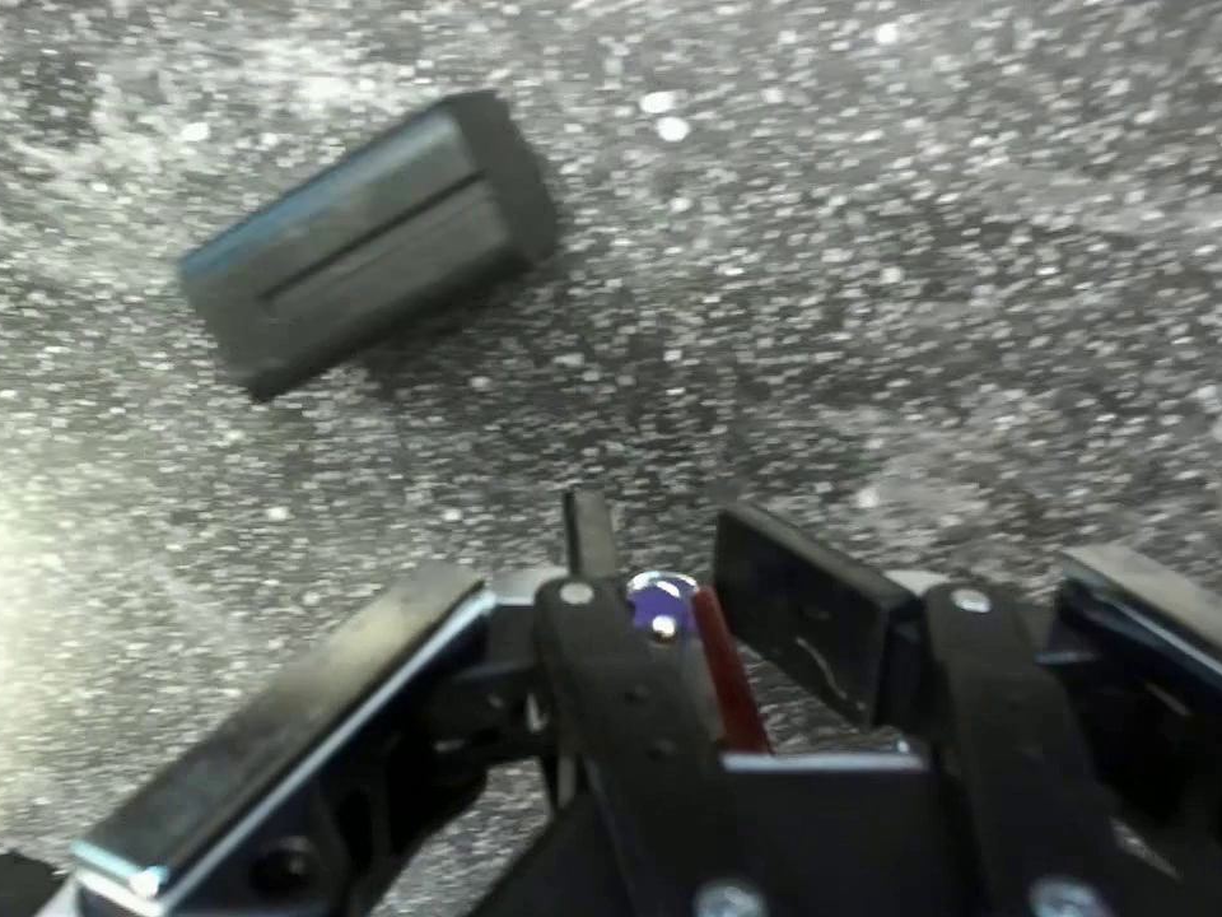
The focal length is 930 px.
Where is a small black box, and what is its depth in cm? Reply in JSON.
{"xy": [374, 243], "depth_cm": 21.5}
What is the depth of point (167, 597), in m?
0.309
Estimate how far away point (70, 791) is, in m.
0.348
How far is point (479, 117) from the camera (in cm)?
21.4
